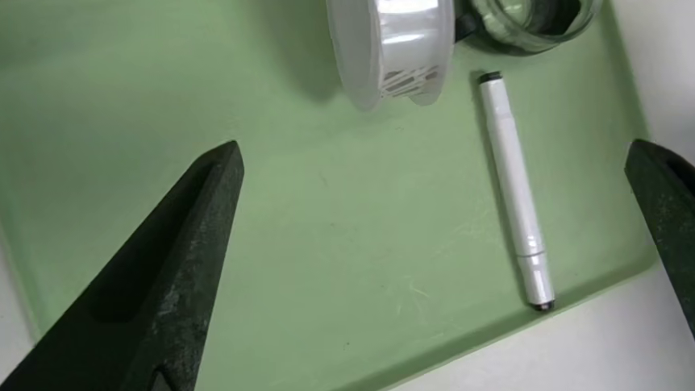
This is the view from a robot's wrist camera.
- How far from the spot at pixel (405,237) is the marker at (515,190)? Use centimetres. Leave out the unit.
= 7.6
- Judging from the image, how far is the spot at pixel (280,26) from the spot at pixel (267,247)? Use centimetres. Leave out the unit.
= 13.0
- What is the distance between the camera and the marker at (515,190)? Use centimetres. Leave out the unit.
= 32.2
- distance camera the spot at pixel (335,318)
Use centimetres. Leave out the unit.
= 31.4
- Camera distance of the spot at pixel (325,211)? Use centimetres. Leave out the unit.
= 31.2
- Compute the depth of the spot at pixel (267,247) in camera coordinates. Use centimetres. Leave out the unit.
= 30.6
- Distance of the spot at pixel (405,237) from the lens? Use centimetres. Leave out the unit.
= 32.2
